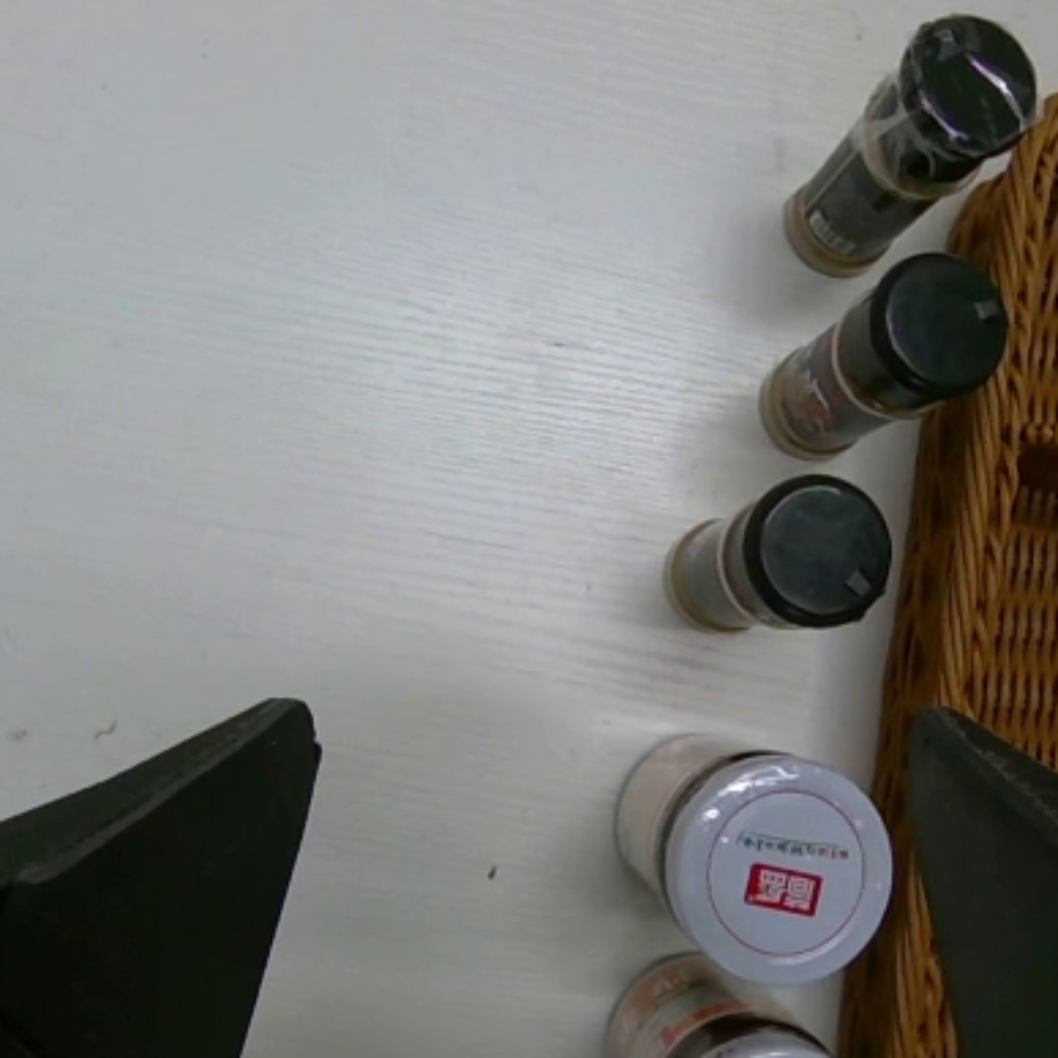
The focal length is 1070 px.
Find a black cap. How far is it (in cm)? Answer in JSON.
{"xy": [816, 543], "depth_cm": 27.8}
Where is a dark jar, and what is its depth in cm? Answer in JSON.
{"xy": [955, 104], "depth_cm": 29.1}
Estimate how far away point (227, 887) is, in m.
0.121
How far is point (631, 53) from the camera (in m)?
0.386
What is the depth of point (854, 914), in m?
0.288
